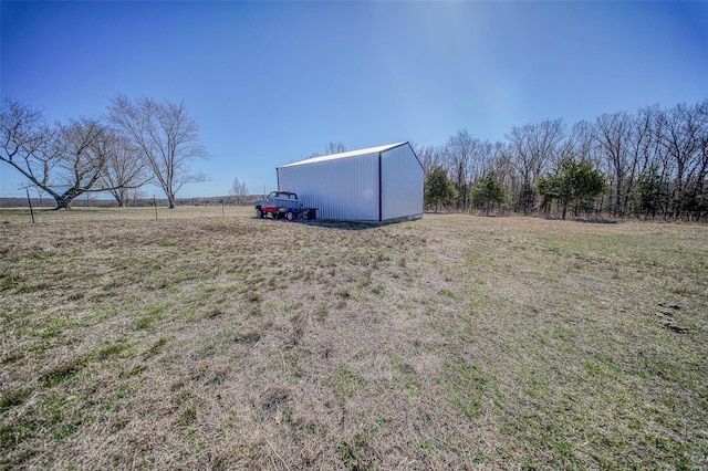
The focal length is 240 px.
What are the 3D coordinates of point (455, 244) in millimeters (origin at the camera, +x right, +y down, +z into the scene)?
(3457, 321, 8039)

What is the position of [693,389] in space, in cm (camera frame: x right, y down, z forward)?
(291, 132, 202)

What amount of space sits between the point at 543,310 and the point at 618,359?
1.05 m

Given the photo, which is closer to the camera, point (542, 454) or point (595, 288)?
point (542, 454)

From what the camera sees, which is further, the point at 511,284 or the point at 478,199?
the point at 478,199

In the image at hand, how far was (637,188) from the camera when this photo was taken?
65.4 ft

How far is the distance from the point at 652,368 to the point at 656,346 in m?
0.58

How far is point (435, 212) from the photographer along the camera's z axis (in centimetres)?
2659

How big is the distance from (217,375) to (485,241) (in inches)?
352

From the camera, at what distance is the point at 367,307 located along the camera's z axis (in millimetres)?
3494

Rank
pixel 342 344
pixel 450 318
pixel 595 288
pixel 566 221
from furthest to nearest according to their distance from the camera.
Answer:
pixel 566 221
pixel 595 288
pixel 450 318
pixel 342 344

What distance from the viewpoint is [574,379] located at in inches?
83.0

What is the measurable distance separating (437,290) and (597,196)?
2637 cm

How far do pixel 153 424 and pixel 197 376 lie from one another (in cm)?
48

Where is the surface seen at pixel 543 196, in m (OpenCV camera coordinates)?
(17.42, -3.60, 21.61)

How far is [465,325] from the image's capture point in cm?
301

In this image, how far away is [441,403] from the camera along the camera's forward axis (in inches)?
73.2

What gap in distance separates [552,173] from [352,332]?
27851mm

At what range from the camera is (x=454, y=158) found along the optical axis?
108 ft

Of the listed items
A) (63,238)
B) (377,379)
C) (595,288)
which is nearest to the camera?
(377,379)

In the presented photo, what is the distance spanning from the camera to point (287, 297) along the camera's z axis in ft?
12.4

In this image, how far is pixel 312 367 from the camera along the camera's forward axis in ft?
7.38

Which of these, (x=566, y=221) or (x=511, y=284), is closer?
(x=511, y=284)
